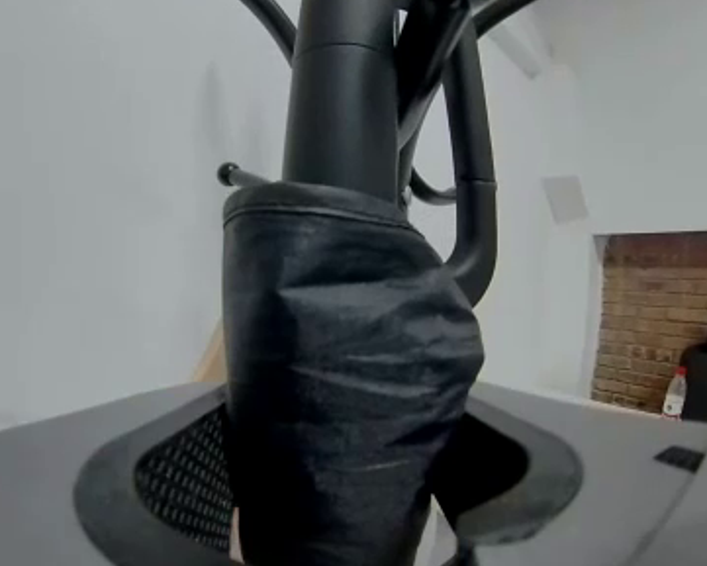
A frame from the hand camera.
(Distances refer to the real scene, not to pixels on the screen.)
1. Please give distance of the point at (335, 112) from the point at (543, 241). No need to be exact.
1.31 m
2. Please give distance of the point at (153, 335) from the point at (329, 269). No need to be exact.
0.41 m
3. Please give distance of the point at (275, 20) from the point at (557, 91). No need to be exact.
1.56 m
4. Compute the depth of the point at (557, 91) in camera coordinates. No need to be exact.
1.05 m
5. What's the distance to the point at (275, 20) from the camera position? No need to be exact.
0.12 m
